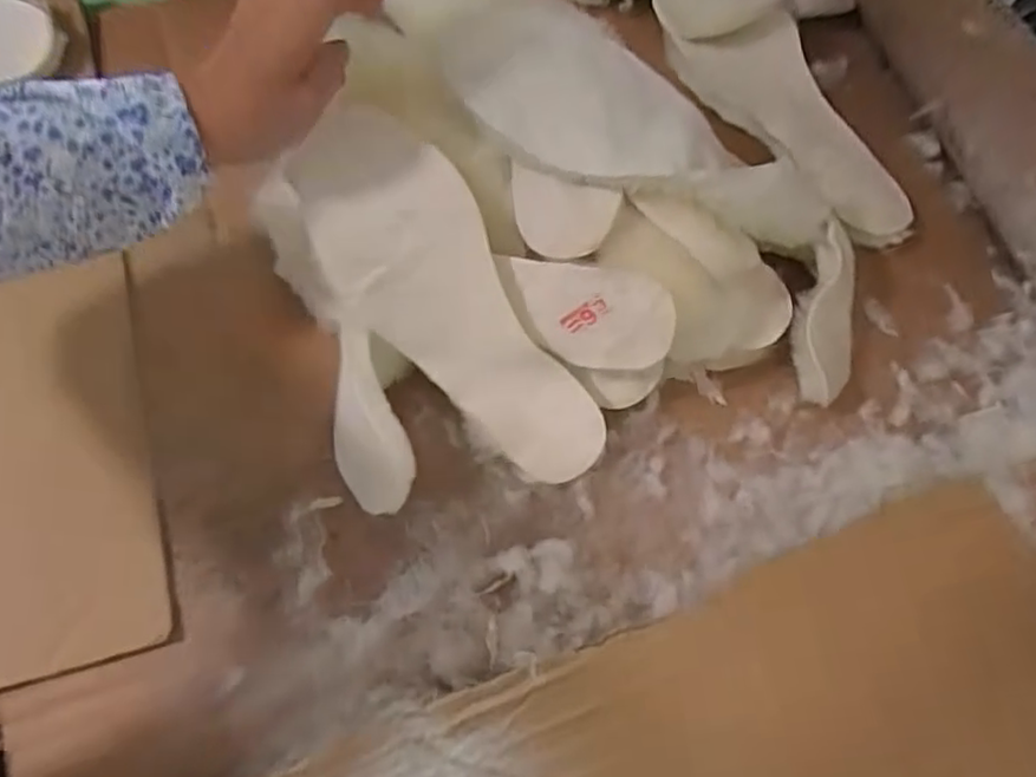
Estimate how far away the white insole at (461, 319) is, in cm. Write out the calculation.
Edge pixels: (333, 108), (556, 483)
True size: about 26.4 cm
Size in pixels = sqrt((556 - 333)^2 + (483 - 108)^2) = 436 px
Focal length: about 790 px
Depth = focal length * true size / size in pixels = 790 * 26.4 / 436 = 47.8 cm
